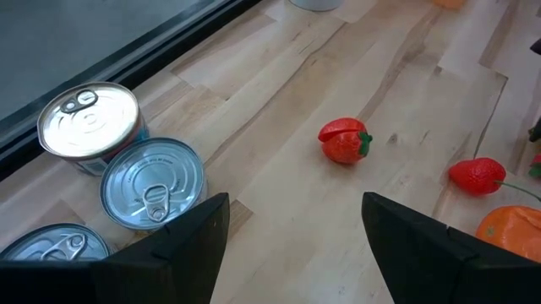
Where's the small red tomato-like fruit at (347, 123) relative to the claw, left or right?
right

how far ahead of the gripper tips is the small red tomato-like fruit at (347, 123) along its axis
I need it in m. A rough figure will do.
0.16 meters

